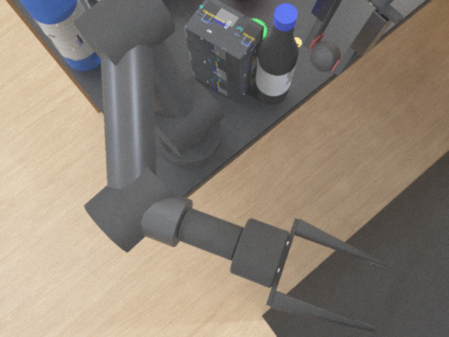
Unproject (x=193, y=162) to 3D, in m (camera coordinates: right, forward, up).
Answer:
(-0.052, 0.720, 0.010)

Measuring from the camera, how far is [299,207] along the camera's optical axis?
1649mm

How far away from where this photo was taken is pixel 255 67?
73.4 centimetres

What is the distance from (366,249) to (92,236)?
1020mm

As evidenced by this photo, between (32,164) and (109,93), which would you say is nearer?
(109,93)

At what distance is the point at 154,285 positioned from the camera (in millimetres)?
1589

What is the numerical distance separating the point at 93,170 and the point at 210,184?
18.48 inches

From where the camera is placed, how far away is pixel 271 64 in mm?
637

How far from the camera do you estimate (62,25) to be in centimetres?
66.3

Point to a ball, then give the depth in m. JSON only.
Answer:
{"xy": [325, 55], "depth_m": 0.586}

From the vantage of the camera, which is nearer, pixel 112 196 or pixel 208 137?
pixel 112 196

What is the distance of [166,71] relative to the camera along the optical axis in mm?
567

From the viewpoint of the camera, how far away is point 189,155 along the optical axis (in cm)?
71.7

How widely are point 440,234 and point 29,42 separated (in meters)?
1.785

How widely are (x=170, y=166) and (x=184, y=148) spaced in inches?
4.45

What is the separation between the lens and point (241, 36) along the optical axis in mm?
631

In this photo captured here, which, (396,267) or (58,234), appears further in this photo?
(58,234)

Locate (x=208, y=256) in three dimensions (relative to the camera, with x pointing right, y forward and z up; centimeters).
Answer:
(-6.2, 161.1, -33.0)
